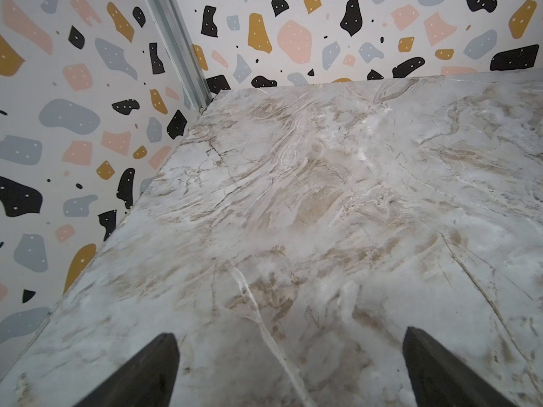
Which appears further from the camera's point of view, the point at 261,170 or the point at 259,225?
the point at 261,170

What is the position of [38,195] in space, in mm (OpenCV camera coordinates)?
(-250, -8, 276)

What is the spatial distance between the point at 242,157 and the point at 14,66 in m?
0.235

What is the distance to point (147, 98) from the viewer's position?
0.402 metres

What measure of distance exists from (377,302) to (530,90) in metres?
0.361

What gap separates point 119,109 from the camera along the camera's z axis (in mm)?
362

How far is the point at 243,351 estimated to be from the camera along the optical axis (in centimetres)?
16.5

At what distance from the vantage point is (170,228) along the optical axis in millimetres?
257

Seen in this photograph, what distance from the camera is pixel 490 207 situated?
0.194 meters

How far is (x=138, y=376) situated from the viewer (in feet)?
0.245

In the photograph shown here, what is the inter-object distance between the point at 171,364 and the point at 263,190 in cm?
19.0

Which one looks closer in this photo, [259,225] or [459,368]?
[459,368]

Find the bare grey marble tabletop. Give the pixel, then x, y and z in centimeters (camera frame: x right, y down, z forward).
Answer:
(358, 172), at (9.7, -3.1, 25.3)

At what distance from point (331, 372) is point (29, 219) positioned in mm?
328

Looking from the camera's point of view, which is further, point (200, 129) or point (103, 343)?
point (200, 129)

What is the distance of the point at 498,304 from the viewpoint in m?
0.147

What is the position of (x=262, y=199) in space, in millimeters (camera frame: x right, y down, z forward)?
(-9, -3, 257)

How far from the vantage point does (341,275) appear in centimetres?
18.5
